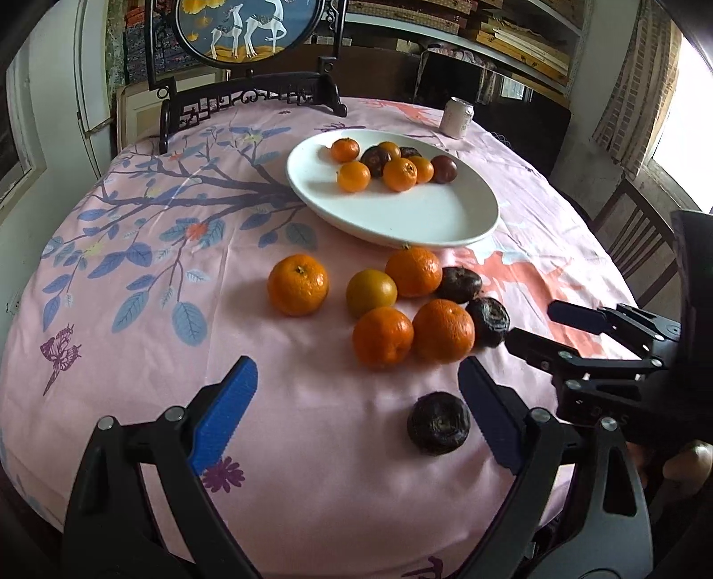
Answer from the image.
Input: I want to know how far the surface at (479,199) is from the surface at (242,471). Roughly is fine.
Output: ~364 mm.
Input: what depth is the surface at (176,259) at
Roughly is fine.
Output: ~214 mm.
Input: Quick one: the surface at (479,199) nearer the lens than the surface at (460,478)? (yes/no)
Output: No.
